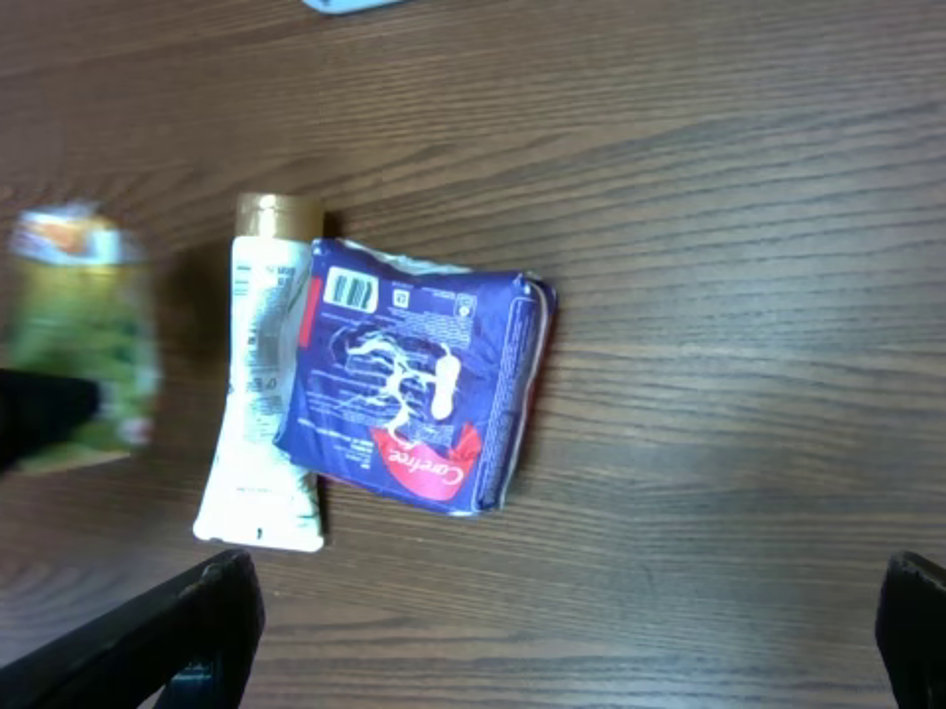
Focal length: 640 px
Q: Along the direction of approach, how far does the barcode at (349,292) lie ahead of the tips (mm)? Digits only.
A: 245
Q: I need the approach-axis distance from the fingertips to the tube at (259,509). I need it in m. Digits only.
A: 0.23
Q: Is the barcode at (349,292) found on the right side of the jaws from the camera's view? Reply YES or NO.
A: NO
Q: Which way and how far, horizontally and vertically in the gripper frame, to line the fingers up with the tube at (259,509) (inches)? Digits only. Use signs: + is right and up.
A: (-7, -7)
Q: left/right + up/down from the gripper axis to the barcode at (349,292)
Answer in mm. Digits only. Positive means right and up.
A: (-115, -39)
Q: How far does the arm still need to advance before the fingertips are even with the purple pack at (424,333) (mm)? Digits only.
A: 223
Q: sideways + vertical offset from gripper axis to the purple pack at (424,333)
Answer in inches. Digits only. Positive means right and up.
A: (-3, -2)
